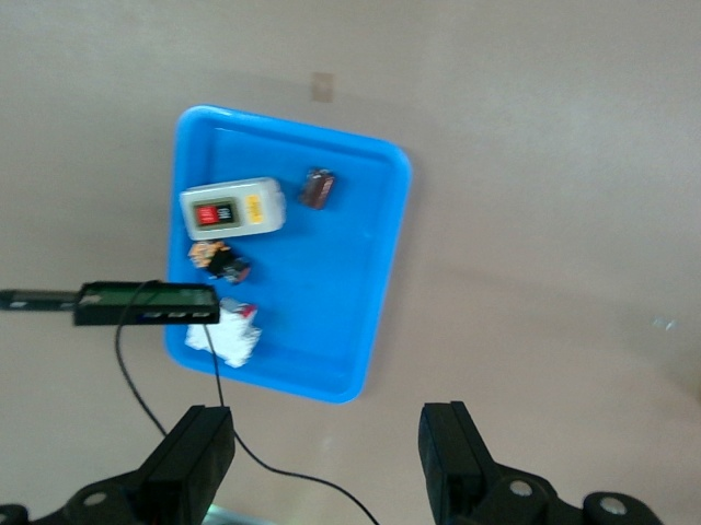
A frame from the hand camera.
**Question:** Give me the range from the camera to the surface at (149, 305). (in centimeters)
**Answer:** about 39.8 cm

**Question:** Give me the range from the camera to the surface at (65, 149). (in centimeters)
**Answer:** about 51.9 cm

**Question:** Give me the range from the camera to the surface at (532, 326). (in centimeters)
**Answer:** about 51.7 cm

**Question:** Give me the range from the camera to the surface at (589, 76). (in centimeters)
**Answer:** about 42.8 cm

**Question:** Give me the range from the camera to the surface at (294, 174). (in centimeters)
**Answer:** about 49.3 cm

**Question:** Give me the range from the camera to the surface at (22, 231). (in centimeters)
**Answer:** about 56.1 cm

